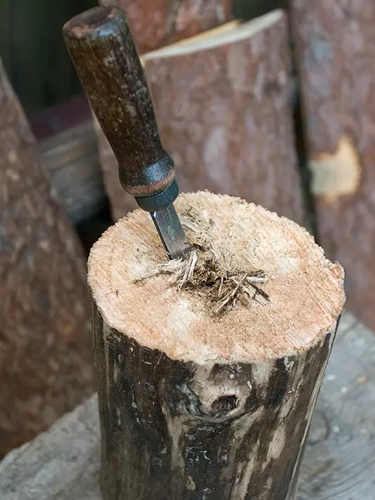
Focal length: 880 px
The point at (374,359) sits 83.4 centimetres from the camera.
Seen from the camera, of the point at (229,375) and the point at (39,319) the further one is the point at (39,319).
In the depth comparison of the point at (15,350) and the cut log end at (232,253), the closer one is the cut log end at (232,253).
